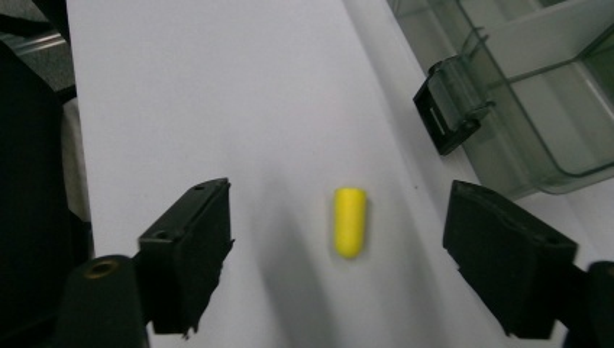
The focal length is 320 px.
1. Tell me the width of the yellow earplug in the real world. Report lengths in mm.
10 mm
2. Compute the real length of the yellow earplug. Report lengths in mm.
25 mm
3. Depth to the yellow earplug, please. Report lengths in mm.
114 mm
